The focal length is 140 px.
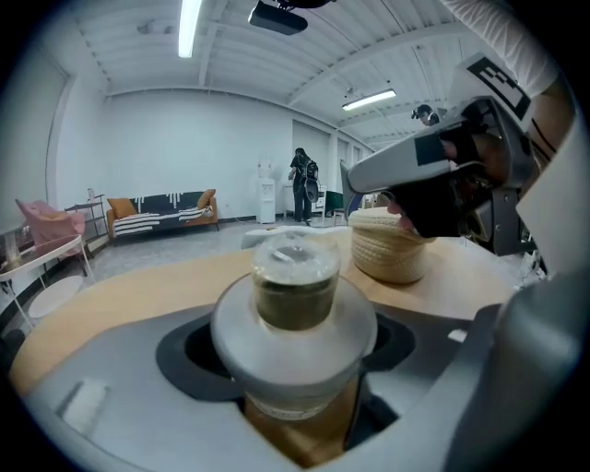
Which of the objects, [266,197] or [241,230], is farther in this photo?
[266,197]

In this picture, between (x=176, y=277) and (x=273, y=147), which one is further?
(x=273, y=147)

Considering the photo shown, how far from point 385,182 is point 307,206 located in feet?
9.10

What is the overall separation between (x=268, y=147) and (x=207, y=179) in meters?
1.50

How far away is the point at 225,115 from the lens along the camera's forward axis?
2118 mm

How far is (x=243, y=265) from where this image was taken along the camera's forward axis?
0.24 metres

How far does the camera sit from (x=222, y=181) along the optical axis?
97.57 inches

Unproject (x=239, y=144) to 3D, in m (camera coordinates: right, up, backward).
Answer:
(-1.066, 1.860, -2.459)

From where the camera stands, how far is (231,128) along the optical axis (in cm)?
227.8

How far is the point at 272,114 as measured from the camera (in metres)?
2.63

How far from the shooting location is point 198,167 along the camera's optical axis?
215.8 centimetres

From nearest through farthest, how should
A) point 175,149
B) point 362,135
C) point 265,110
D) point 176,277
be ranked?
point 176,277 < point 175,149 < point 265,110 < point 362,135

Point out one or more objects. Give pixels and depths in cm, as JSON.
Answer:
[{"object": "person", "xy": [298, 183], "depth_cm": 263.9}]

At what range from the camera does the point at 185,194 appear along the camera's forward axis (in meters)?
2.10

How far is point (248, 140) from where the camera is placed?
2.54 meters

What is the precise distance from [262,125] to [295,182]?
1.56 metres

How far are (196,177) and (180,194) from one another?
447 mm

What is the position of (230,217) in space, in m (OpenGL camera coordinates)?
(-1.272, 0.364, -2.736)
